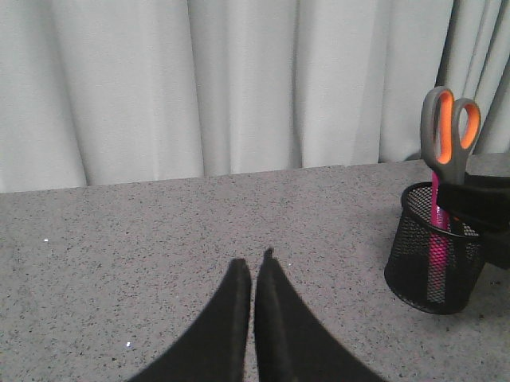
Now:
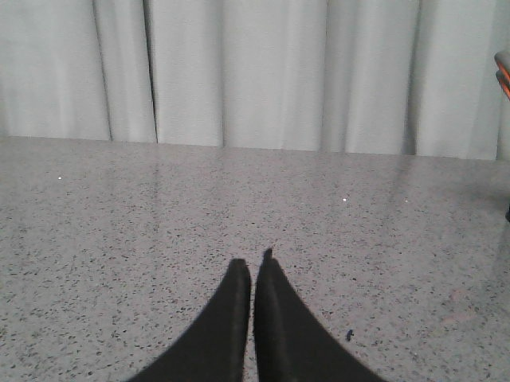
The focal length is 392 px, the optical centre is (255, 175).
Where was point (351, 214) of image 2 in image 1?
hidden
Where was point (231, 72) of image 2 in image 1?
[78, 95]
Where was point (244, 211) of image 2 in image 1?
[105, 332]
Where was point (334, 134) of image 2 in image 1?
[217, 152]
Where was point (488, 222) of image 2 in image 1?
[371, 284]
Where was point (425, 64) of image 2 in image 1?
[305, 70]
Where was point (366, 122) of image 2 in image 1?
[250, 139]
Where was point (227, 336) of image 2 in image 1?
on the gripper
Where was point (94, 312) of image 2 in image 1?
out of view
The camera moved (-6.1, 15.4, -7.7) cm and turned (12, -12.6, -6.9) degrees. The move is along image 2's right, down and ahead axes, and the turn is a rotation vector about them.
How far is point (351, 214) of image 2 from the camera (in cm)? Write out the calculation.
Same point in image 1: hidden, so can't triangulate
Depth by eye ≈ 40.7 cm
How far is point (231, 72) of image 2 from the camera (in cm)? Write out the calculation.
Same point in image 1: (78, 95)
Lens distortion: small
With the camera's turn undone = (78, 95) rotated by (-12, 12.6, 6.9) degrees = (182, 167)
Disparity in y = 167 − 72 = 95 px
Pixels from centre = 167 − 175 = -8 px
Depth = (focal length × move down − pixels from centre × move ahead) / disparity = (392 × 15.4 − (-8) × (-7.7)) / 95 = (6036.8 − 61.6) / 95 = 5975.2 / 95 = 62.9 cm
